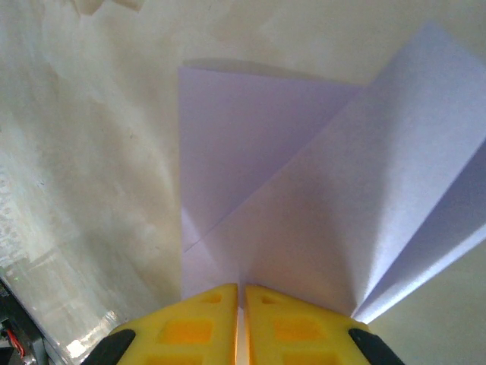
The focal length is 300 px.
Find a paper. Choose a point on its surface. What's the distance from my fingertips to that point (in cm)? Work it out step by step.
Where the fingertips would meet: at (245, 298), depth ≈ 9.3 cm
Paper: at (317, 236), depth ≈ 7.2 cm
Ahead = object depth - fingertip depth = 7.2 - 9.3 = -2.1 cm
Right of the fingertips ≈ 1.7 cm
Down from the fingertips ≈ -2.3 cm
Distance = sqrt(ahead^2 + right^2 + down^2) = sqrt((-2.1)^2 + 1.7^2 + (-2.3)^2) = 3.5 cm
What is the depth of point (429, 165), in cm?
5.4
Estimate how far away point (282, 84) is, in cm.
6.7
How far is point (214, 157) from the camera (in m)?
0.086
